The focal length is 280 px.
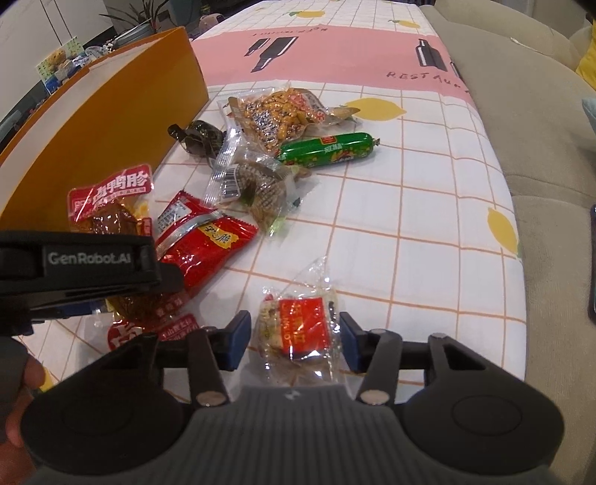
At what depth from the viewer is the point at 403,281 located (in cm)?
17.3

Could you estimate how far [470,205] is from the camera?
19.1 cm

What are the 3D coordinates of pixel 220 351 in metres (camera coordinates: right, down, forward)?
(-0.026, 0.035, 0.092)

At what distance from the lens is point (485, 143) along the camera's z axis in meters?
0.222

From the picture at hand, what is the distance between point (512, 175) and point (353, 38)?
0.368 m

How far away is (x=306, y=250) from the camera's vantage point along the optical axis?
7.64 inches

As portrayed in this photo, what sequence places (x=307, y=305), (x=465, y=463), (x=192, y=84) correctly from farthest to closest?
(x=192, y=84) > (x=307, y=305) > (x=465, y=463)

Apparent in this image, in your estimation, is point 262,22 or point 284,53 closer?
point 284,53

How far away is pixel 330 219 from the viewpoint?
20.4 centimetres

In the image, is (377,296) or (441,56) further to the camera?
(441,56)

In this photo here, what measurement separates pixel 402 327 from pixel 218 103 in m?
0.326

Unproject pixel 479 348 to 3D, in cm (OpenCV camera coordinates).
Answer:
(11.8, 6.1, 14.2)

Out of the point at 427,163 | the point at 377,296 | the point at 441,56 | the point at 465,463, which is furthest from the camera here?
the point at 441,56

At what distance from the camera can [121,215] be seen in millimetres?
153

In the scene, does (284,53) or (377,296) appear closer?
(377,296)

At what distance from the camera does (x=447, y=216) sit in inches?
7.49

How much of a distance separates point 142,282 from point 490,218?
0.772ft

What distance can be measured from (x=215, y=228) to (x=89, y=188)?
0.103 meters

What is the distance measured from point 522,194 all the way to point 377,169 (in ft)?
0.502

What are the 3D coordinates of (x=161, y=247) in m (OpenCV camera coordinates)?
(-0.093, -0.003, 0.181)

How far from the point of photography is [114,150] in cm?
20.1

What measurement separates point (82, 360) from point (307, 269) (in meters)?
0.202

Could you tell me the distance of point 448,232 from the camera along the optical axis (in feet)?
0.602
